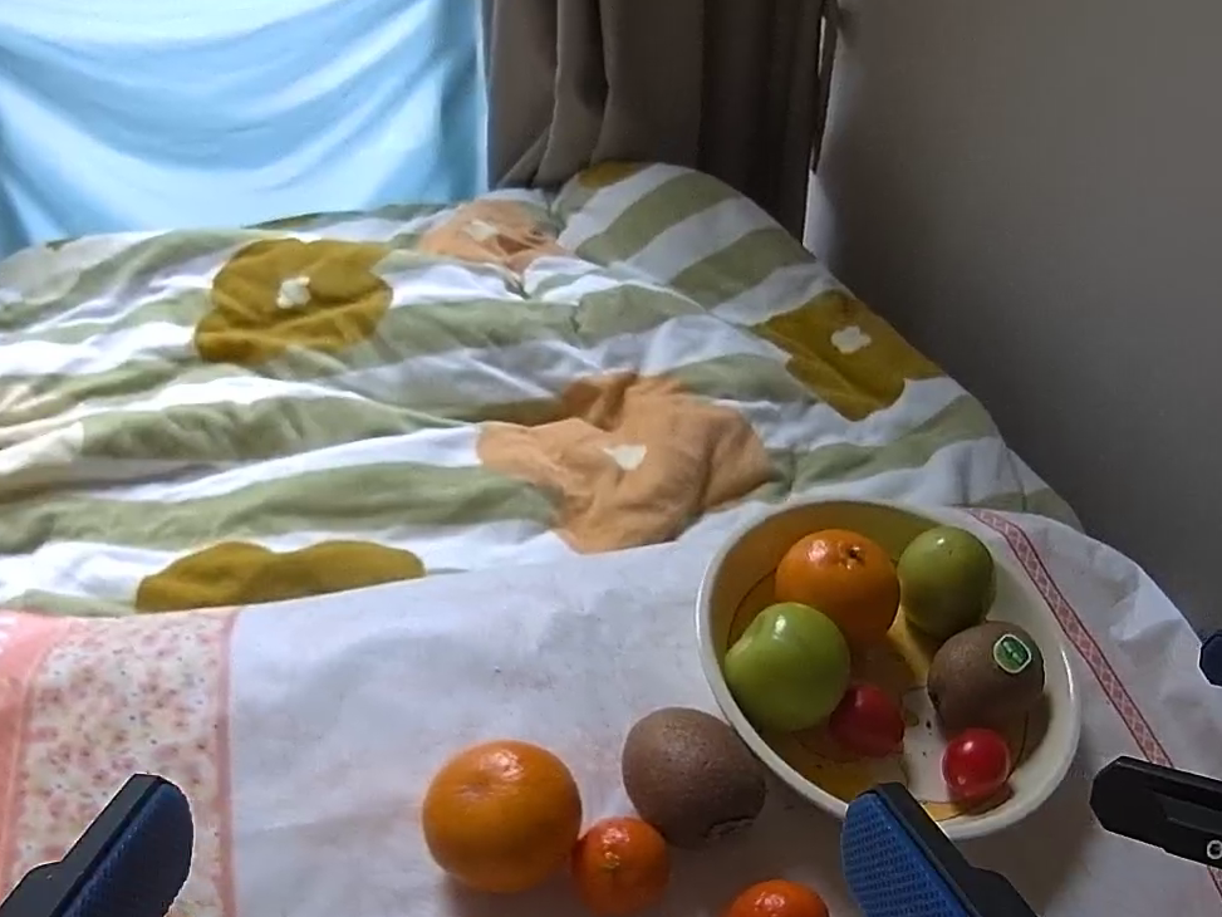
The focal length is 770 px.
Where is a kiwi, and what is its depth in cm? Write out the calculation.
Pixel: (695, 784)
Edge pixels: (631, 803), (745, 746)
Apparent size = √((745 − 631)² + (803 − 746)²) = 127 px
Actual size ≈ 4.8 cm
Distance = focal length × actual size ÷ apparent size = 770 × 4.8 ÷ 127 = 29.1 cm
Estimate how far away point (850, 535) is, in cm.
33.9
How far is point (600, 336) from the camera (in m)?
0.85
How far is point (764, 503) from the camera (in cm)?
70.8
